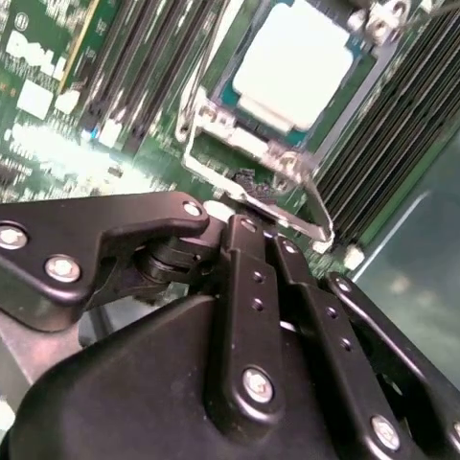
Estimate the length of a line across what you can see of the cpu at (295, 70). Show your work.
Real size ≈ 4.3 cm
Edge pixels: (252, 41), (332, 95)
Size in pixels = sqrt((332 - 252)^2 + (95 - 41)^2) = 97 px
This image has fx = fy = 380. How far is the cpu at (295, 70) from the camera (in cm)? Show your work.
Depth = focal length * real size / size in pixels = 380 * 4.3 / 97 = 16.8 cm
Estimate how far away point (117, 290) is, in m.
0.102
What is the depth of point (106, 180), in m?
0.189
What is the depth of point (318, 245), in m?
0.190
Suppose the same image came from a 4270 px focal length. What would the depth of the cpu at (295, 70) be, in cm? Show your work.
Depth = focal length * real size / size in pixels = 4270 * 4.3 / 97 = 189.3 cm
